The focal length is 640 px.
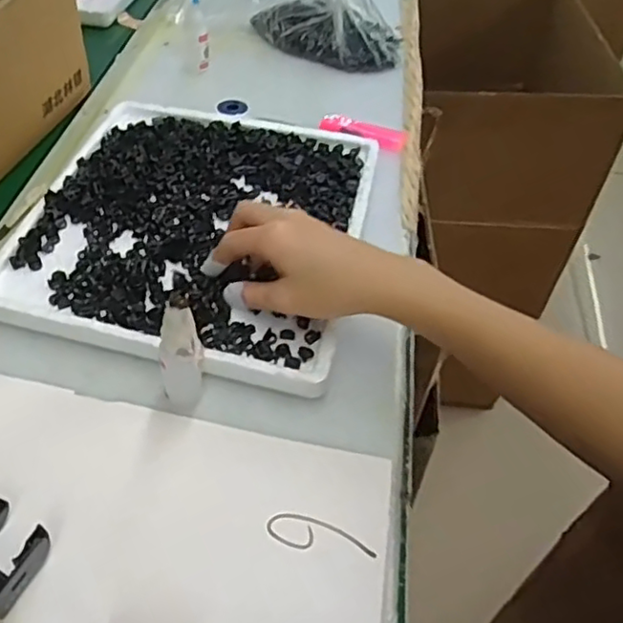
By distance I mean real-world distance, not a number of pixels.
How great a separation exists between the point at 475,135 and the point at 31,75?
2.184ft

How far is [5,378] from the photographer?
0.396m

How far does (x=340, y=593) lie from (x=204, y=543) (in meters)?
0.072

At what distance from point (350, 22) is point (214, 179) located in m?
0.287

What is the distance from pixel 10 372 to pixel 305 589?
225mm

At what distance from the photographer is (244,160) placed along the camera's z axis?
1.774ft

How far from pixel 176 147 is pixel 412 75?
0.299m

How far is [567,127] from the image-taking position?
88.9cm

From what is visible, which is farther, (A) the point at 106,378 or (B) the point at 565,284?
(B) the point at 565,284

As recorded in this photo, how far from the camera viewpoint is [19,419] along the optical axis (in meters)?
0.378

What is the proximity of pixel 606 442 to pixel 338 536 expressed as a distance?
154 millimetres

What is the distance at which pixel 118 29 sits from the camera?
758 mm

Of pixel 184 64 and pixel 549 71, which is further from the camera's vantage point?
pixel 549 71

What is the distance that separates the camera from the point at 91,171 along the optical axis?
50.8 cm

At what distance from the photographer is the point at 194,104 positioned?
641 millimetres

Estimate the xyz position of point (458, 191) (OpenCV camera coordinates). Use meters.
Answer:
(0.228, -0.194, 1.060)

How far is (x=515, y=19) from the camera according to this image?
1198mm

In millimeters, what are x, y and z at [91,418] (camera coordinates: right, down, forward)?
(-136, 66, 386)

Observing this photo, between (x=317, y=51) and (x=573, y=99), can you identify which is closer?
(x=317, y=51)

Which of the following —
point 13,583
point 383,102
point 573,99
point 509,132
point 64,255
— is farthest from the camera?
point 509,132

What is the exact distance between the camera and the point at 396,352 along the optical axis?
0.456m

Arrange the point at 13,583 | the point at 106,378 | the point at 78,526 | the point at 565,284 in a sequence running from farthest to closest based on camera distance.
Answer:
the point at 565,284, the point at 106,378, the point at 78,526, the point at 13,583

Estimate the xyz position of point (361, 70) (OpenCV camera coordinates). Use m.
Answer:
(0.053, -0.262, 0.691)
